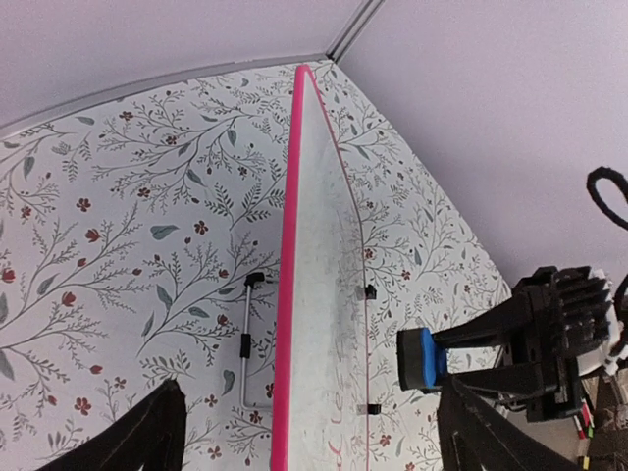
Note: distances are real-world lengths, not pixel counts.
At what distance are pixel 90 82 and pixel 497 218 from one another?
80.0 cm

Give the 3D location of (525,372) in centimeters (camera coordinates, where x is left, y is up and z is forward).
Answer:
(-12.5, -8.3, 15.6)

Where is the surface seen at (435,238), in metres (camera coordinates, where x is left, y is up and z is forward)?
(-0.227, -0.014, 0.585)

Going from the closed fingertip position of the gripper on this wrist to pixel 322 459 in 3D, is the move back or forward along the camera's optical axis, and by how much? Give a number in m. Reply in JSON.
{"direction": "forward", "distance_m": 0.064}

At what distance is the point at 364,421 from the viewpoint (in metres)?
0.330

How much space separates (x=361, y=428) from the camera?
0.304 m

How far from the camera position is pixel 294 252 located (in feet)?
0.510

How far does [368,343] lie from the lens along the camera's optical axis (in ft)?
1.363

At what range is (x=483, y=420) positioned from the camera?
2.61 inches

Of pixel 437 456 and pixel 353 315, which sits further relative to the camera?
pixel 437 456

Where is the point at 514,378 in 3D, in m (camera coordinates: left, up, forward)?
(-0.120, -0.086, 0.159)

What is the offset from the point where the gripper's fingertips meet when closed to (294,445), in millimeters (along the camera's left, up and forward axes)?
(7, -39, 28)

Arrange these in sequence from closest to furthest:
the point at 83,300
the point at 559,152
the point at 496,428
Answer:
the point at 496,428, the point at 83,300, the point at 559,152

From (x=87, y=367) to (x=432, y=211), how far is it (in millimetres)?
602

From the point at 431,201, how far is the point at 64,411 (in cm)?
66.1

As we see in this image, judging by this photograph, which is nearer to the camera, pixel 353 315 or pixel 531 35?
pixel 353 315

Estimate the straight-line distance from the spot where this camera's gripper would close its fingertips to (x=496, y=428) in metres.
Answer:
0.054

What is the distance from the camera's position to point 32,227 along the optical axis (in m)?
0.272

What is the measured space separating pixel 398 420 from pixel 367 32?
76.7 centimetres

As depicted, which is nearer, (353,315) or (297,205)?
(297,205)

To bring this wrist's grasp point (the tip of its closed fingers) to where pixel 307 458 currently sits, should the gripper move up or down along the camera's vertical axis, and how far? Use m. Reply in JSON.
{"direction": "down", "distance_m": 0.057}

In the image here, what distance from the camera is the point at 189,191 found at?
0.388 metres

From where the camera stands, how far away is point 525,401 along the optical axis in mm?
171

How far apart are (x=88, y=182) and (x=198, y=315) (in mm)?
201

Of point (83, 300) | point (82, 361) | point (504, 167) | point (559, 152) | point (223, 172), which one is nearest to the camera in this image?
point (82, 361)

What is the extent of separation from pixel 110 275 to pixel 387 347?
353 mm

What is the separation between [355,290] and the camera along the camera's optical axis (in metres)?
0.342
